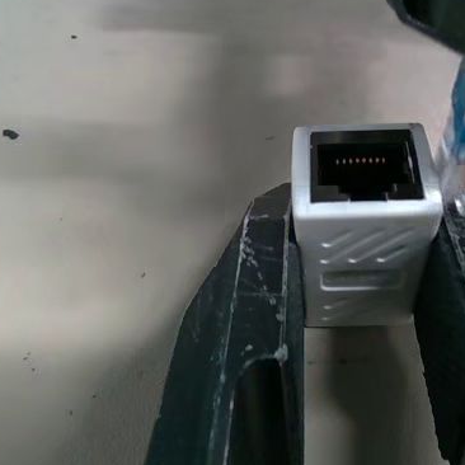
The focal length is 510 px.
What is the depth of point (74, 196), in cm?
10.6
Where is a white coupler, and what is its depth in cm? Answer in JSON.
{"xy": [360, 222], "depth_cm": 7.3}
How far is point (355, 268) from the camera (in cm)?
7.9
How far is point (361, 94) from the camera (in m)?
0.137
